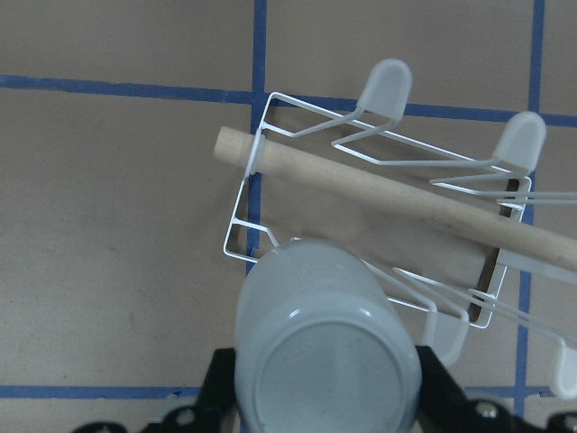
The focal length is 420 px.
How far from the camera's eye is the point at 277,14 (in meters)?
0.329

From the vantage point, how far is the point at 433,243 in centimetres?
35.0

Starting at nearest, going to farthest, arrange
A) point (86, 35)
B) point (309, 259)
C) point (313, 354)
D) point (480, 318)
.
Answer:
1. point (313, 354)
2. point (309, 259)
3. point (86, 35)
4. point (480, 318)

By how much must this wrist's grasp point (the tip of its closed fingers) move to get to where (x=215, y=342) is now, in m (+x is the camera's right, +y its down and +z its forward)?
(-0.071, 0.043, 0.176)

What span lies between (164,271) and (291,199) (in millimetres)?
115

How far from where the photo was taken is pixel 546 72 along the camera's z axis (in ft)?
1.156

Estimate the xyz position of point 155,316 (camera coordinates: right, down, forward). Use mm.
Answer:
(-106, 79, 331)

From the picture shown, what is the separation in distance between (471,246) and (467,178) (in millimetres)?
58

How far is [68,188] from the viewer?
1.049 feet

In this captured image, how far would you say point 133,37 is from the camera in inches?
12.56

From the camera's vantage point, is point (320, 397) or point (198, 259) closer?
point (320, 397)

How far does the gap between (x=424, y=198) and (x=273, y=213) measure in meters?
0.178

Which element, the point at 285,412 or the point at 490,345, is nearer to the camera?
the point at 285,412

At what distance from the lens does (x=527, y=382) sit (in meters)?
0.365

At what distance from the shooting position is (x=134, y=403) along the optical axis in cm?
33.3

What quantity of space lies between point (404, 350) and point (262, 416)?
0.156 ft

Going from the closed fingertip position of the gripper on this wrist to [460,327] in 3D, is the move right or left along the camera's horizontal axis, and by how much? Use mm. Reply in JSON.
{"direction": "right", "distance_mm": 67}

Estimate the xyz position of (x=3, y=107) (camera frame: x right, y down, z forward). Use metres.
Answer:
(-0.215, -0.082, 0.312)

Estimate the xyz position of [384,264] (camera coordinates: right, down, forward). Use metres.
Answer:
(0.078, 0.040, 0.347)

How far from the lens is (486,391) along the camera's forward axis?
361 mm

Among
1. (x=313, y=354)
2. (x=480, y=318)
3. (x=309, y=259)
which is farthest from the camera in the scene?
(x=480, y=318)

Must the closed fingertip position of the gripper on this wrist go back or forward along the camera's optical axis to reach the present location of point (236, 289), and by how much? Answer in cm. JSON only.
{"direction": "forward", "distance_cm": 17.6}

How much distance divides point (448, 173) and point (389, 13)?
0.138 meters

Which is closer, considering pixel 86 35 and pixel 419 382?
pixel 419 382

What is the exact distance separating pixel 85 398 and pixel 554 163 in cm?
43.1

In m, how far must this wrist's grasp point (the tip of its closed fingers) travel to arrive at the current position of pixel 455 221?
0.080

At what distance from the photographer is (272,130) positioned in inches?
13.00
